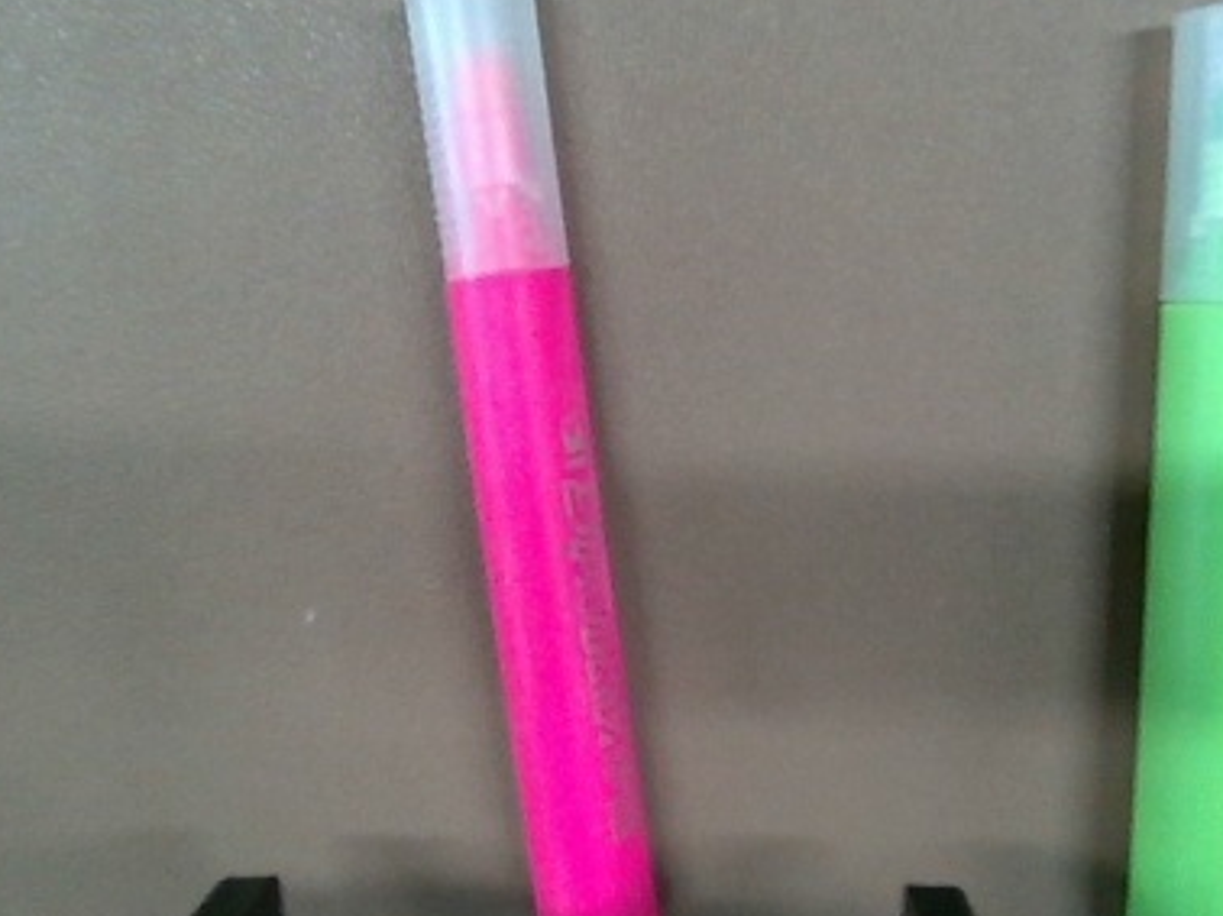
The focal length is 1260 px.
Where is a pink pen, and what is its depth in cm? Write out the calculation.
Location: (467, 11)
Opposite edges: (477, 498), (596, 481)
Span in pixels = sqrt((596 - 477)^2 + (498 - 481)^2) = 120 px
Real span ≈ 1.5 cm
Distance = focal length * real span / span in pixels = 1260 * 1.5 / 120 = 15.8 cm
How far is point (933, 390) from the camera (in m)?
0.160
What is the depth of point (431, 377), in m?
0.160
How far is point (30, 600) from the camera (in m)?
0.164
